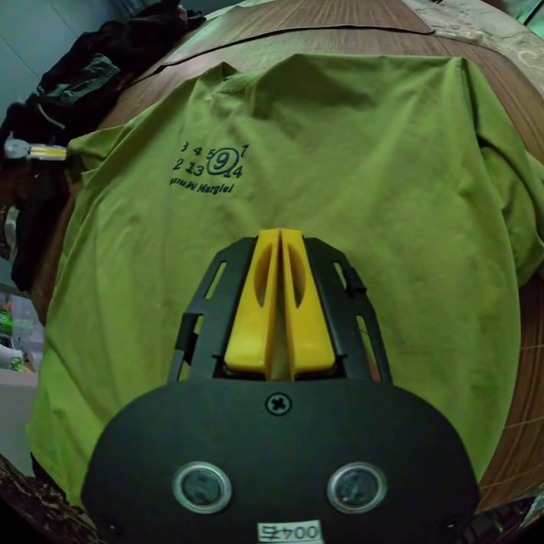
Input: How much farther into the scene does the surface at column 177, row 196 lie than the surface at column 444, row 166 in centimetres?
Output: about 8.5 cm
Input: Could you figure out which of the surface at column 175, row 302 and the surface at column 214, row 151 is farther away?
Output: the surface at column 214, row 151
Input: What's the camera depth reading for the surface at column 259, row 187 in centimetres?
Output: about 18.6 cm
